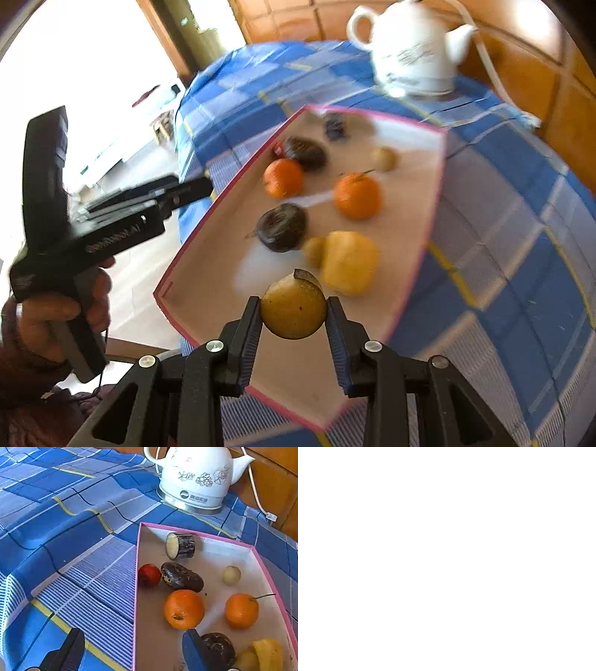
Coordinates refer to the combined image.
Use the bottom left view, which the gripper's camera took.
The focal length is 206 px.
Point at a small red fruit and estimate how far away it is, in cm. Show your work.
Pixel: (148, 574)
Endpoints: (147, 563), (151, 586)
Size in pixels = √((151 − 147)² + (586 − 563)²) = 23 px
True size ≈ 2.5 cm
Depth = focal length × true size / size in pixels = 206 × 2.5 / 23 = 22.4 cm
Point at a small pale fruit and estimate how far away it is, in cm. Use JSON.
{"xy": [231, 575], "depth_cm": 24.7}
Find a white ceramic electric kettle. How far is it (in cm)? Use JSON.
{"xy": [196, 473], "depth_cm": 34.0}
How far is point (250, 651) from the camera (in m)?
0.169
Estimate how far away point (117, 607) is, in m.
0.211
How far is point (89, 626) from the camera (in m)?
0.190
